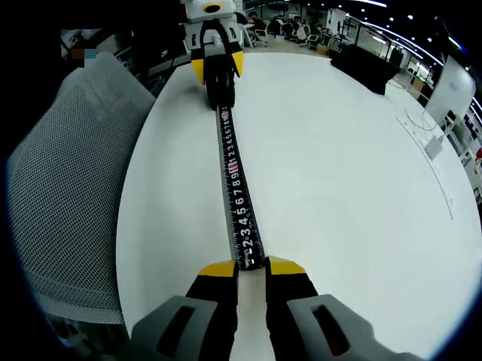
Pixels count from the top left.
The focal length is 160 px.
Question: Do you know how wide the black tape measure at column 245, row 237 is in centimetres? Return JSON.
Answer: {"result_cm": 2}

